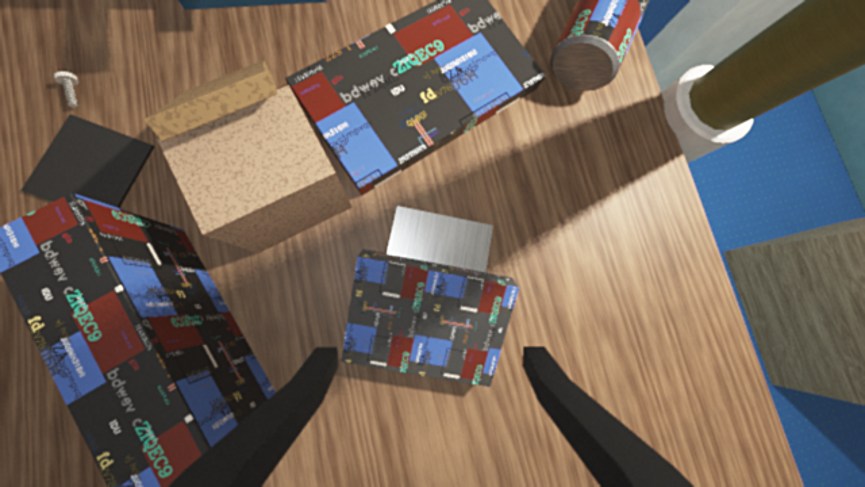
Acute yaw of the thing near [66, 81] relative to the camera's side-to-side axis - 69 degrees
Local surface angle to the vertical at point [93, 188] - 90 degrees
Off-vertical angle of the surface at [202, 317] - 0 degrees
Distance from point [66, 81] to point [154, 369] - 30 centimetres
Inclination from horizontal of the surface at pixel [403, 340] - 25 degrees
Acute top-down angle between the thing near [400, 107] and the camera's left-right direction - 35 degrees
